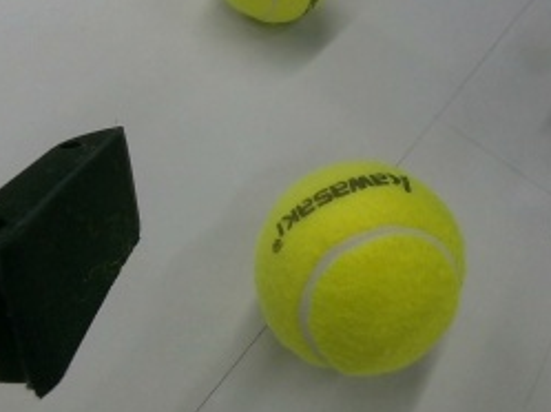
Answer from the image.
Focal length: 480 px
Input: The tennis ball near x=359, y=264 — how wide is it in reality?
1) 20.4 centimetres
2) 13.7 centimetres
3) 9.1 centimetres
4) 6.1 centimetres
Output: 4
Input: How far into the scene is the tennis ball near x=359, y=264, counting from the camera?
1) 26.9 centimetres
2) 12.5 centimetres
3) 123.7 centimetres
4) 57.6 centimetres
Output: 2
